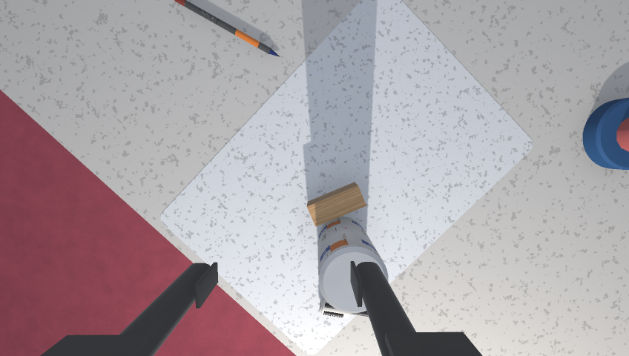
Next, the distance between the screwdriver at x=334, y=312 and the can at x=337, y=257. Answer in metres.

0.154

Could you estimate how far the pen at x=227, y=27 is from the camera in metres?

0.350

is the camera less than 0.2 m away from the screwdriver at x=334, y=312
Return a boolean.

False

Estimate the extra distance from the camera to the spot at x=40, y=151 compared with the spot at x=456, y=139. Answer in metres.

0.784

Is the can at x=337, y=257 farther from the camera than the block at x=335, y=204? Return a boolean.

False

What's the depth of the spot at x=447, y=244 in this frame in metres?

0.386

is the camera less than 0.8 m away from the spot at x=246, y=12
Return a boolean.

True

